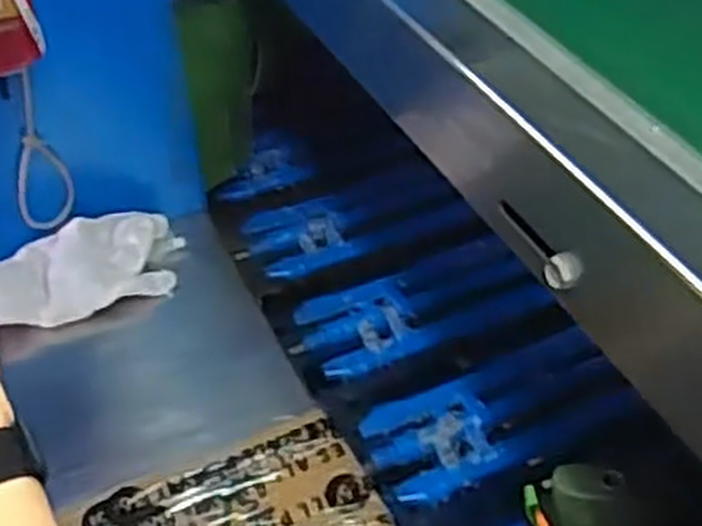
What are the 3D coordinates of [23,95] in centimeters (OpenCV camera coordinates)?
(-28.1, -14.3, 78.8)

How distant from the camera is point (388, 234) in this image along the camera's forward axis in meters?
0.98

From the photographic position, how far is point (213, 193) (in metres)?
1.01

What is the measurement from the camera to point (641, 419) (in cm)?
79.8

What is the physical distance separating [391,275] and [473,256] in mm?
88

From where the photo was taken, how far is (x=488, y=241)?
0.96 metres

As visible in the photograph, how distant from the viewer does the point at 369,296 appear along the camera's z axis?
2.961 ft

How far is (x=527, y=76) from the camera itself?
45.9cm

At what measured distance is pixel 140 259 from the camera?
88.4 centimetres

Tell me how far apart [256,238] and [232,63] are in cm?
17.9

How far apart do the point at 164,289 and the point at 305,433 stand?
21.1cm

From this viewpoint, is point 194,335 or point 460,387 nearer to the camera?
point 460,387

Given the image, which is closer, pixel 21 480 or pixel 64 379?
pixel 21 480

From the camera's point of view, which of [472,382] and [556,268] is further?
[472,382]

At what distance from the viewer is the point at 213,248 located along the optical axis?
0.95 metres

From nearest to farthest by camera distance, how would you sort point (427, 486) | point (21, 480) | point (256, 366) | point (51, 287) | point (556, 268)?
point (21, 480) → point (556, 268) → point (427, 486) → point (51, 287) → point (256, 366)

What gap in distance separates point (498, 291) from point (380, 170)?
206 mm

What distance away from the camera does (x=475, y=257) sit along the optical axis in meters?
0.95

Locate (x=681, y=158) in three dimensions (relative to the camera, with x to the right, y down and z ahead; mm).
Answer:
(143, -46, 414)

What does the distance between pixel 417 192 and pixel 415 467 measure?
0.33 metres

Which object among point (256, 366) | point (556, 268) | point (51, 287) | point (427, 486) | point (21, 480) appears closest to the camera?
point (21, 480)

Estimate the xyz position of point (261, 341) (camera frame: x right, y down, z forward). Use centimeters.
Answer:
(-9.2, 7.9, 96.7)

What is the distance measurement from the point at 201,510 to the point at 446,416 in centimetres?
22.0
